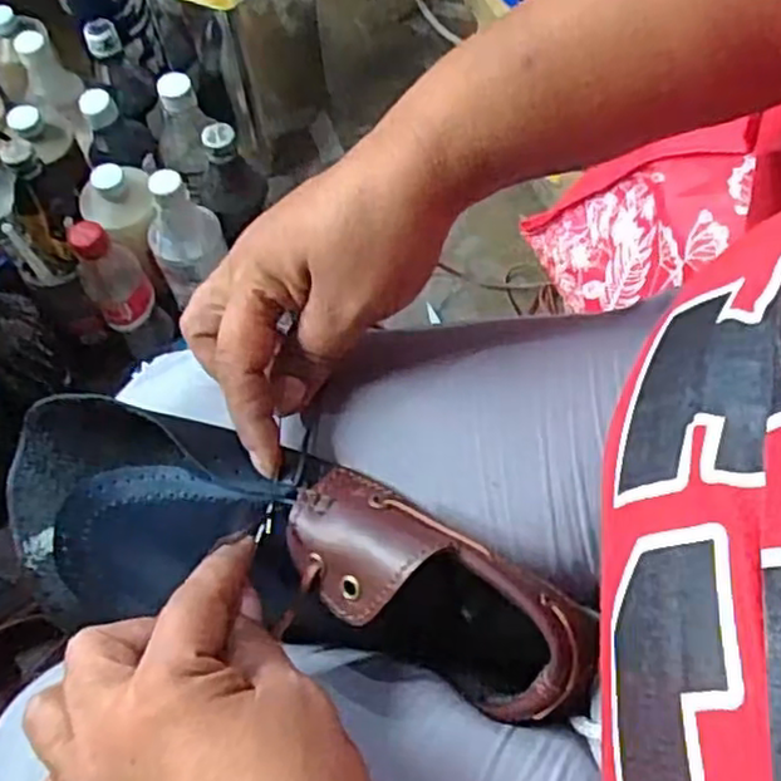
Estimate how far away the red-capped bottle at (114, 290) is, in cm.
76.7
